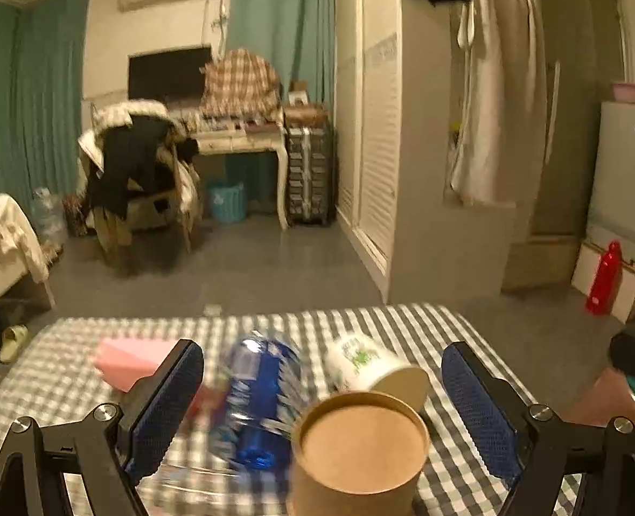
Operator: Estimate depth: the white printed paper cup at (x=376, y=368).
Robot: 0.242m
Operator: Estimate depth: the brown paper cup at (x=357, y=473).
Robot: 0.142m
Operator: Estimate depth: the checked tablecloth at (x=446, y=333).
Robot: 0.387m
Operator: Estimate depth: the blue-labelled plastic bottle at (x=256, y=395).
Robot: 0.215m
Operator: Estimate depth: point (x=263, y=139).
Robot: 2.149m
